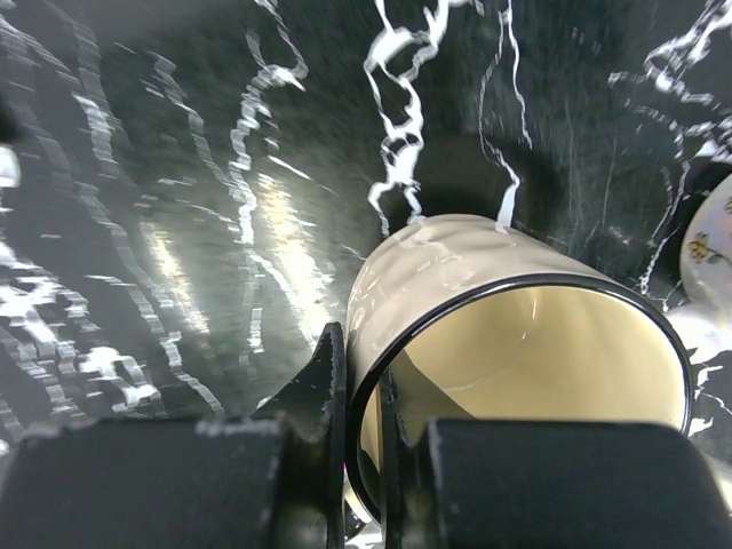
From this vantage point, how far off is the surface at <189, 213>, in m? 0.206 metres
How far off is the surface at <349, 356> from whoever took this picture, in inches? 4.7 inches
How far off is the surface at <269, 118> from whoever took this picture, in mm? 185 millimetres
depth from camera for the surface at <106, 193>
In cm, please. 20.5 centimetres
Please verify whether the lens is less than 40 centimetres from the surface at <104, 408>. yep
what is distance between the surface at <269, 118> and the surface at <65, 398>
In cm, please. 21.3 centimetres
